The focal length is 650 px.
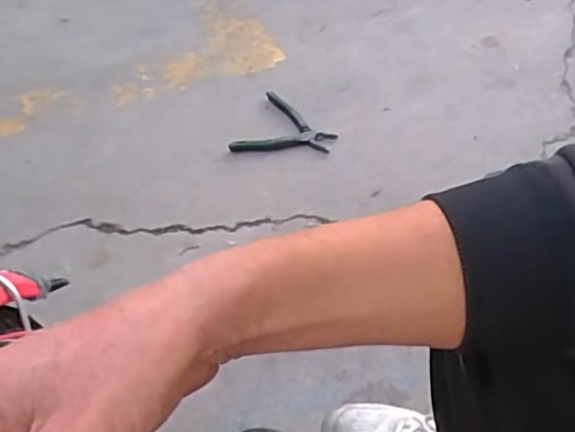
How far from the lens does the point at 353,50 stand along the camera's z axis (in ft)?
4.447

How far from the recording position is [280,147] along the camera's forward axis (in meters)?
1.147

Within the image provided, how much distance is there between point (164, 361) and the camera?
10.18 inches

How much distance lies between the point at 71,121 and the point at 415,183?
24.17 inches

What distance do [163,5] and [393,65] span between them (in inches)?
20.44

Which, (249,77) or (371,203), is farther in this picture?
(249,77)

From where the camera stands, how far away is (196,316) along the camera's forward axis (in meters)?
0.264

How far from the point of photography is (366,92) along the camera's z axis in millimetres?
1260

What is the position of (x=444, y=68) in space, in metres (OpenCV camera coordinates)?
(0.329, -0.311, 1.323)

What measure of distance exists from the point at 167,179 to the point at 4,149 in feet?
0.908

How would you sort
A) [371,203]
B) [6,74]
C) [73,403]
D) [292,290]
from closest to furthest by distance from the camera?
[73,403] → [292,290] → [371,203] → [6,74]

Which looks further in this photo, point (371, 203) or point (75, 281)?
point (371, 203)

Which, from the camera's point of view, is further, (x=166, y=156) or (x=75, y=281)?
(x=166, y=156)

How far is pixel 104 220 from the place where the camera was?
104.0 cm

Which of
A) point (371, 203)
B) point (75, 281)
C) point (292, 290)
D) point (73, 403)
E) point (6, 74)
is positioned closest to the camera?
point (73, 403)

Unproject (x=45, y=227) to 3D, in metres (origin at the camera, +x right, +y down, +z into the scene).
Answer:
(-0.373, 0.015, 1.028)

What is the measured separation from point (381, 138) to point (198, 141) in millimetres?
333

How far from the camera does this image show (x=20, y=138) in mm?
1119

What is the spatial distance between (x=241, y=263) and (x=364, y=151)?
0.907 meters

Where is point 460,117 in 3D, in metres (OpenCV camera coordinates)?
(0.332, -0.191, 1.214)

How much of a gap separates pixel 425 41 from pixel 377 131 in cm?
31.2

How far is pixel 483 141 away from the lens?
1177 millimetres

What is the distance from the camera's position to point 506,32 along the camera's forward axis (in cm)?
141.9
